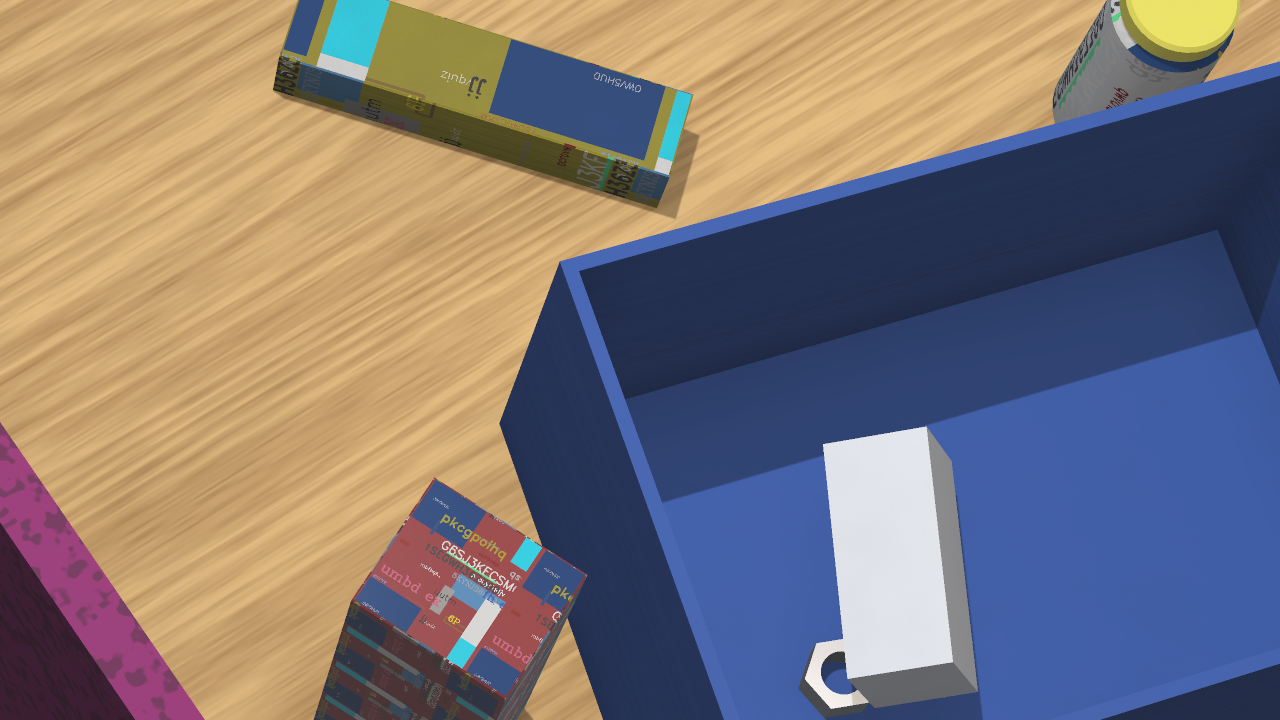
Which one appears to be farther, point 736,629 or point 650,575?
point 736,629

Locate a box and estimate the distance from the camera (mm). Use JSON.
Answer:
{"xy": [485, 94], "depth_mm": 2207}

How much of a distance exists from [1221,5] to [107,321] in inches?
21.39

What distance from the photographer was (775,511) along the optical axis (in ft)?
7.220

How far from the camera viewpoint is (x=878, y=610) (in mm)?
2115

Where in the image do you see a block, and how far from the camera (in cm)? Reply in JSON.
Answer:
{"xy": [899, 568], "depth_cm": 211.9}

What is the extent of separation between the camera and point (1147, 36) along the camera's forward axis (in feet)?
7.069

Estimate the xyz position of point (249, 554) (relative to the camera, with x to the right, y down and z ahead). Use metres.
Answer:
(-0.182, 0.091, 2.158)

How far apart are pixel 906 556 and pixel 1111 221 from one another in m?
0.205

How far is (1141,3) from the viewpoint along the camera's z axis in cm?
215.8

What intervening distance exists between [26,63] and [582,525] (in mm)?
370

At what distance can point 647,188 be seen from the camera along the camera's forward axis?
2226mm

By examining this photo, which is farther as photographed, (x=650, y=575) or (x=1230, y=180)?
(x=1230, y=180)

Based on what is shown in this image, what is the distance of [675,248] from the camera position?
200.9cm

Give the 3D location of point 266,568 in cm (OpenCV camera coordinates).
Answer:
(-17.4, 9.7, 215.7)

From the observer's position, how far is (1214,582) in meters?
2.221

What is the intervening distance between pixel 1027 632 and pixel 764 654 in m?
0.128

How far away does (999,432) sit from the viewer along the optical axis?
2231mm
